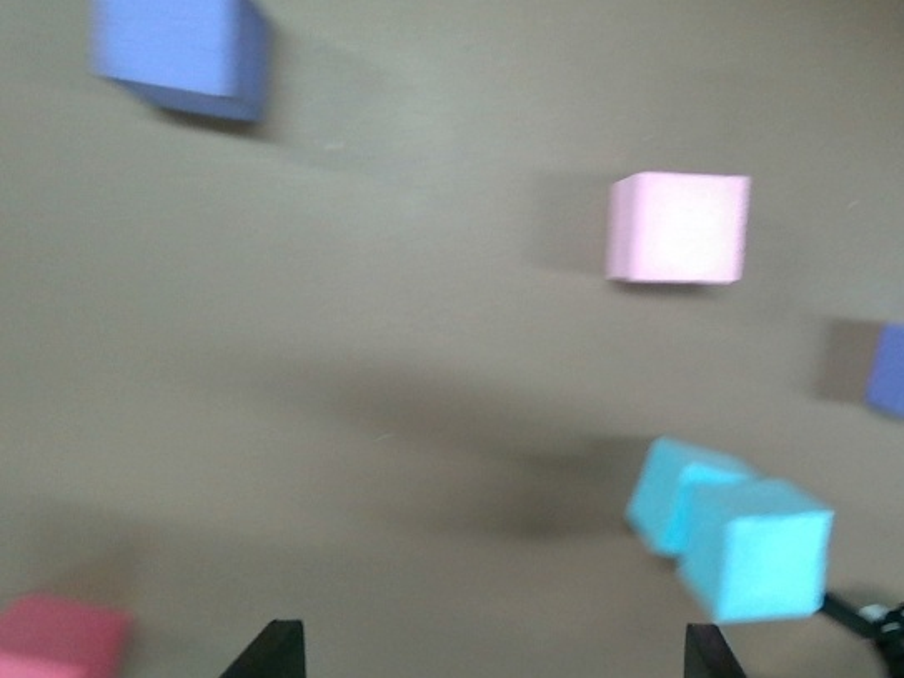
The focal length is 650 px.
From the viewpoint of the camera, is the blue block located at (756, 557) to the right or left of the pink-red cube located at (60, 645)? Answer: Right
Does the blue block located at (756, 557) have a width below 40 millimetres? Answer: No
